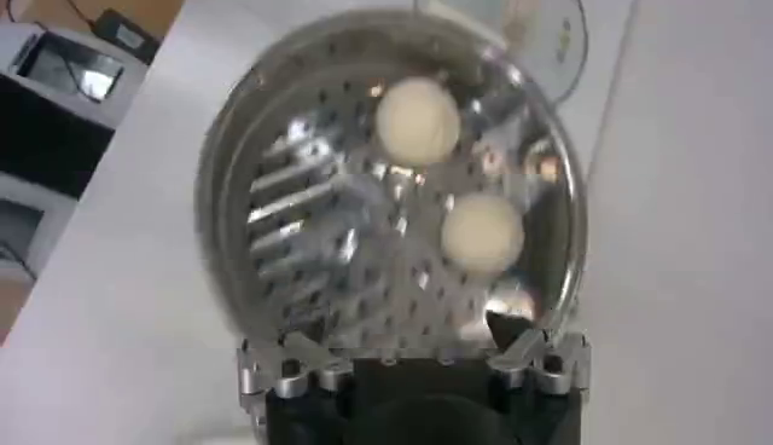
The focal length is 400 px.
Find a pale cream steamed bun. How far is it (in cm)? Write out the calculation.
Position in the image: (417, 115)
Opposite edges: (417, 77), (417, 165)
Span in pixels = 165 − 77 = 88 px
True span ≈ 7.4 cm
Depth = focal length × true span / span in pixels = 400 × 7.4 / 88 = 33.6 cm
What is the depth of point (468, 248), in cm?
33.9
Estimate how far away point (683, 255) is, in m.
0.593
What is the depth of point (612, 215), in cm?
57.2
